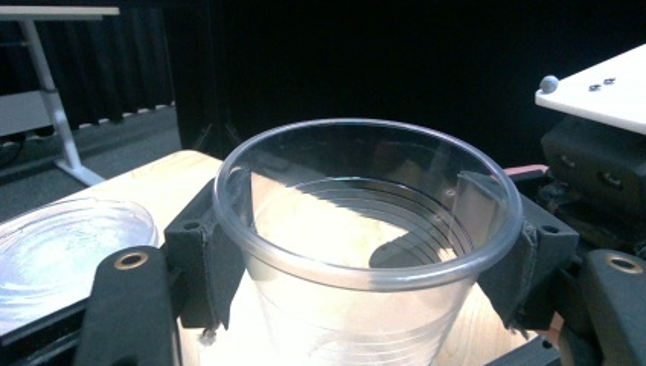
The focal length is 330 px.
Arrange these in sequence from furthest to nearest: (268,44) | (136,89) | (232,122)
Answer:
(136,89)
(232,122)
(268,44)

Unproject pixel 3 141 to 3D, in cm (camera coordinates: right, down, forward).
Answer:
(-155.2, -20.6, 159.8)

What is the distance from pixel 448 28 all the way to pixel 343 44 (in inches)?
12.27

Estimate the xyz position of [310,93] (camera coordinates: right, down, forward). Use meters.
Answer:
(-0.045, -0.310, 1.147)

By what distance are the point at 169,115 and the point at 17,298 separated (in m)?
2.415

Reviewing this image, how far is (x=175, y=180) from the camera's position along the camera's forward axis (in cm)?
47.8

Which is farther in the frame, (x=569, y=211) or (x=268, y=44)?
(x=268, y=44)

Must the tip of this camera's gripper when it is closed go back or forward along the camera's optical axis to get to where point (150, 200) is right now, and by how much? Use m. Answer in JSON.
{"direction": "forward", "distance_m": 0.319}

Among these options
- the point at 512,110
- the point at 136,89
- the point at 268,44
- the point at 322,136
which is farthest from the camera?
the point at 136,89

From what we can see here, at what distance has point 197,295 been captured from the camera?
7.7cm

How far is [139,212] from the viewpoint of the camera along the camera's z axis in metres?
0.114

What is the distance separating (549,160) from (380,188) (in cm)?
8.0

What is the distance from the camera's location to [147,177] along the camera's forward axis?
476 millimetres

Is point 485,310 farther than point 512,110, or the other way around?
point 512,110

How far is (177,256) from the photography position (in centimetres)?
7.4

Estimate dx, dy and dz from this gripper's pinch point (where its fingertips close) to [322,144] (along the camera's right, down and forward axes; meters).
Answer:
(-0.010, -0.023, 0.017)

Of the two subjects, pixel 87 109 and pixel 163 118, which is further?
pixel 163 118

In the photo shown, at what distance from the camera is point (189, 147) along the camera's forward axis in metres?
1.558

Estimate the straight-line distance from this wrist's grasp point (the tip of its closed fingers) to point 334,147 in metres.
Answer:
0.030

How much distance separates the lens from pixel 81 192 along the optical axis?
16.92 inches

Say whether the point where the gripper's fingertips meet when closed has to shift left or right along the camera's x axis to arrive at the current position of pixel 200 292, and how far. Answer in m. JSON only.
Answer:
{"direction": "left", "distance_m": 0.038}

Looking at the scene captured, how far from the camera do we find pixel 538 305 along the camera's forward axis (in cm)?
7.7

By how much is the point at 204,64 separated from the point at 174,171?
94.0cm

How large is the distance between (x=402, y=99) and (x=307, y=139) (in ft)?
2.927

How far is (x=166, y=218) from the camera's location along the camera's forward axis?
1.320ft

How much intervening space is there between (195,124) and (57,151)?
0.799 metres

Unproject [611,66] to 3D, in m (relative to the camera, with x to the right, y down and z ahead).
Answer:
(0.123, -0.050, 0.141)
